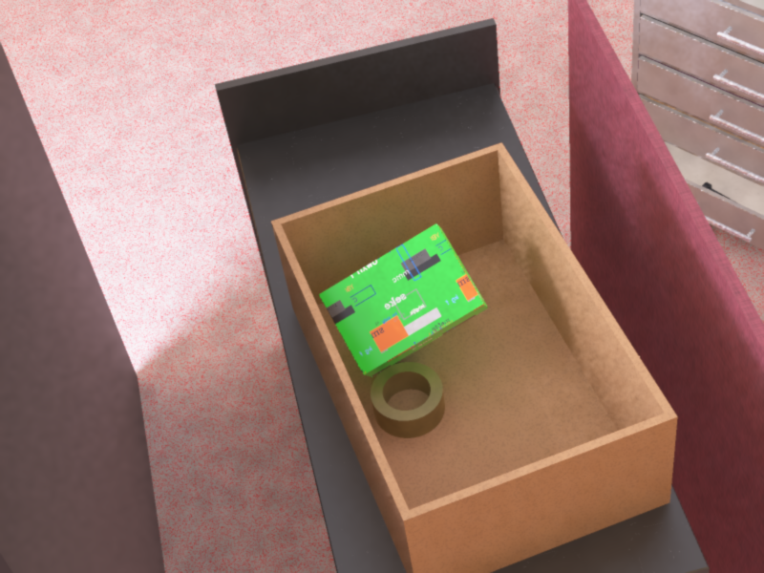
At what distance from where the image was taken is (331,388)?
216.3 cm

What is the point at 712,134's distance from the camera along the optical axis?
310.2 centimetres

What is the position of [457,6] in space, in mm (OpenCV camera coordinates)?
(212, -783, 3847)

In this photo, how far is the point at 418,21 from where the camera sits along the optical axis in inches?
150.49

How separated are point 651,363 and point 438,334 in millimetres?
656

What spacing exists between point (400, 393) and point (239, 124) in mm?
690

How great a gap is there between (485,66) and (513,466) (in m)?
0.883

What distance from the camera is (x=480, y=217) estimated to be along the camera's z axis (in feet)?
7.702

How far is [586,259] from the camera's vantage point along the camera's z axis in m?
2.987

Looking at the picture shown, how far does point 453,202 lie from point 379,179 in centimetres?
28.2

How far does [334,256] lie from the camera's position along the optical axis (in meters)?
2.289

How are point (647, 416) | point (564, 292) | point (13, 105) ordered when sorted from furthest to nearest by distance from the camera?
point (13, 105)
point (564, 292)
point (647, 416)

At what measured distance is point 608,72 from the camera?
2438mm

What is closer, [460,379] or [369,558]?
[369,558]

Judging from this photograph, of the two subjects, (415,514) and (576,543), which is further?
(576,543)

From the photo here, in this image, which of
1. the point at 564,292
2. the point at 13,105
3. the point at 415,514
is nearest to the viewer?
the point at 415,514

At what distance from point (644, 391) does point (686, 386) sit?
0.540 m

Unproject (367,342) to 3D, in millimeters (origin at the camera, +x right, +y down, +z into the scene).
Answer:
(-23, 87, 2139)

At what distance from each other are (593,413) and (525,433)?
4.37 inches

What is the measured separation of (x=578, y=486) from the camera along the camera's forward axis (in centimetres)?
191.0

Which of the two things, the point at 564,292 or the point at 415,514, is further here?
the point at 564,292

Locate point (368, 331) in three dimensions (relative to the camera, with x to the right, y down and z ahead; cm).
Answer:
(-2.2, 7.1, 214.1)

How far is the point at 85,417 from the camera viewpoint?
90.23 inches
